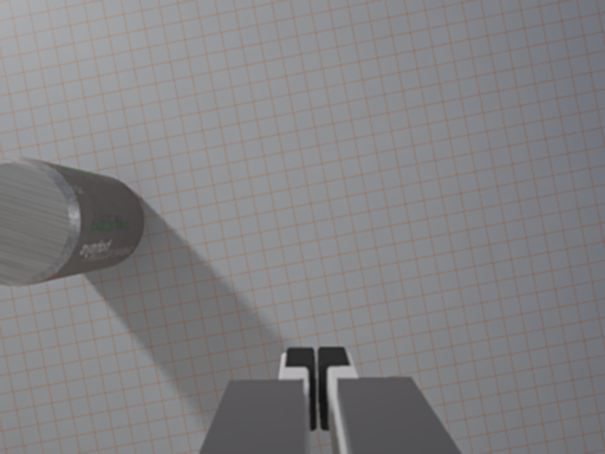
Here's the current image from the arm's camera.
To center the gripper on the can, go left or right?
left
which way to nudge the arm for the point at 596,404, left or right
right
What vertical correction in the tool frame aligns the tool tip with the point at 379,52?
up 177 mm
What side-to-side motion aligns the claw with the point at 379,52?
right 57 mm
Is the point at 292,43 positioned to the left or right of the gripper in this frame?
left
The can — how far ahead of the fingertips along the approach axis?
roughly 112 mm
how much further forward from the jaw tips to the point at 379,52
roughly 222 mm
wrist cam says up or down from the gripper's centerline for the can?
up
